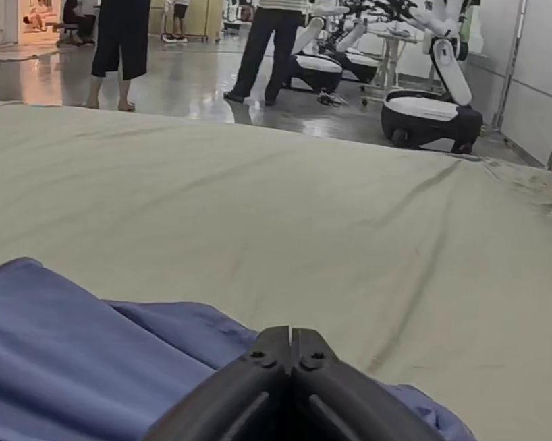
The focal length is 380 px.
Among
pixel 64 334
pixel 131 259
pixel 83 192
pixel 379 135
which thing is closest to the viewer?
pixel 64 334

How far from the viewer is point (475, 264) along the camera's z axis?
1.811 ft

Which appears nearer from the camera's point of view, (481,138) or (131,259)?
(131,259)

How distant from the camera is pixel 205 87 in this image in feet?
12.005

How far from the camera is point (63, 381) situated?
30.6cm

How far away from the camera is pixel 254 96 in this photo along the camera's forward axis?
346.6 centimetres

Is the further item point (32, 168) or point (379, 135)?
point (379, 135)

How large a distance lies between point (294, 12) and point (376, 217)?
2632mm

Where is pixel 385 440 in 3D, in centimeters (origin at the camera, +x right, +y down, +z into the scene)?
(2.2, 4.7, 7.1)

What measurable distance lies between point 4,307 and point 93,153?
1.592 ft

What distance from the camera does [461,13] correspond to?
2.061m

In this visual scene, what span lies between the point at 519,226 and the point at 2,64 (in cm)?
604.3

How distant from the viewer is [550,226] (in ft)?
2.265

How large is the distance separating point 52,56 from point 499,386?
20.867 ft

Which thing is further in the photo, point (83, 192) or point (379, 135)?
point (379, 135)

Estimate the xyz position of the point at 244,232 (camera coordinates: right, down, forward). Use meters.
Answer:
(-0.047, 0.019, 0.575)

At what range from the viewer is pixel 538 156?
8.112ft

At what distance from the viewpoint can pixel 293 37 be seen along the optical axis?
290.8cm

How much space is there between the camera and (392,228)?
0.630 meters

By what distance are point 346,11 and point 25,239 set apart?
12.946ft

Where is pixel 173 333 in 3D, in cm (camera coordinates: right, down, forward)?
(-10.7, 11.9, 38.4)

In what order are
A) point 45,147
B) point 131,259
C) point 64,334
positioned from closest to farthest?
point 64,334 → point 131,259 → point 45,147

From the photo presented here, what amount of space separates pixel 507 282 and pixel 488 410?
0.255 metres
